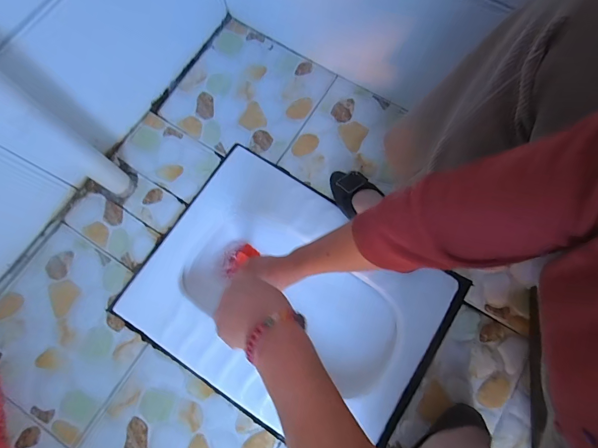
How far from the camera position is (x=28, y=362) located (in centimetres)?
60.7

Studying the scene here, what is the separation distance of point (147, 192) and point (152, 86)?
451 mm

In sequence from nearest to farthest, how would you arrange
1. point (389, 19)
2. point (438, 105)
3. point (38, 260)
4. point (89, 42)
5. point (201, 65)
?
1. point (438, 105)
2. point (389, 19)
3. point (38, 260)
4. point (201, 65)
5. point (89, 42)

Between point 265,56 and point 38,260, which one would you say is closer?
point 38,260

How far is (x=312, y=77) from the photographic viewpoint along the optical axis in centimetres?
75.7

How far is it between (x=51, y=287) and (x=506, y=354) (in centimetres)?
86.1

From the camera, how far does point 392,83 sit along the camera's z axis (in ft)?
2.26

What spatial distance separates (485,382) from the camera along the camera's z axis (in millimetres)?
584

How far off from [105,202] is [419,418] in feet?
2.40

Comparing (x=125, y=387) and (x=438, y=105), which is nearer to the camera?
(x=438, y=105)

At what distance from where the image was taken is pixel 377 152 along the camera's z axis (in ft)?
2.31

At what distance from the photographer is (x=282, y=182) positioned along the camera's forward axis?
0.70 metres

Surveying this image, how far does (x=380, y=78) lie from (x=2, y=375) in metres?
0.91

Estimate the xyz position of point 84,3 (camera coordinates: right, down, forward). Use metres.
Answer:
(-0.500, -0.514, 0.786)

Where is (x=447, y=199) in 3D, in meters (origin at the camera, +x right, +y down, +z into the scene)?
(0.131, -0.022, 0.293)

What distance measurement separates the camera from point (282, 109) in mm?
742

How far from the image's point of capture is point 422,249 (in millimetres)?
328

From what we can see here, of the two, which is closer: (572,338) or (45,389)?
(572,338)

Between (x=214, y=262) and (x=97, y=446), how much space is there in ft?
1.28

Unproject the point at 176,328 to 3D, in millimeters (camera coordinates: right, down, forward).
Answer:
(-235, 201, 635)

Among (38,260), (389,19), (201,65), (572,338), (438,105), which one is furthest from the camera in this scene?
(201,65)

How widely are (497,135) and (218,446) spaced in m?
0.64

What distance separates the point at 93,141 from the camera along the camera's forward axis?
0.63 m
